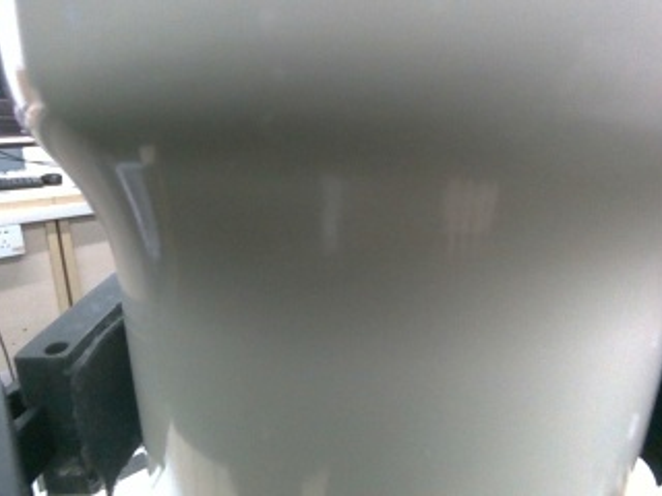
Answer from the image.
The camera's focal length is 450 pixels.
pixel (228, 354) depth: 2.1in
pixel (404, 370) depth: 2.0in
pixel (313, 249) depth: 1.9in
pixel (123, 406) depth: 2.9in
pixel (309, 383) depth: 2.1in
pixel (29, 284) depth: 48.3in
